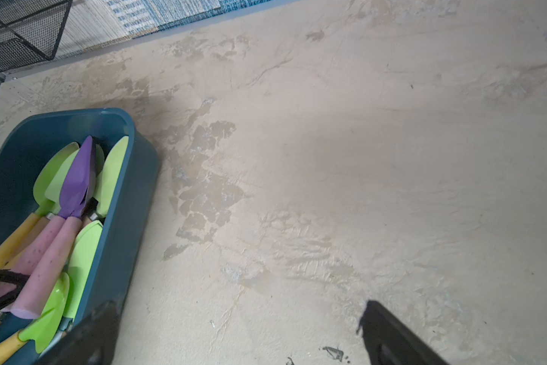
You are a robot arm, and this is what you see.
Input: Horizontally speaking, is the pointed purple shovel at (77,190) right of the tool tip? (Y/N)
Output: N
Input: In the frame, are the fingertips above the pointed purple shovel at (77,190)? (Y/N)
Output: N
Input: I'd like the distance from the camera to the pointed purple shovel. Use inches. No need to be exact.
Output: 13
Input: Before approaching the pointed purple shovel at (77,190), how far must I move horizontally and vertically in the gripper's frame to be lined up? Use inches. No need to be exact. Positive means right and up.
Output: -9, -3
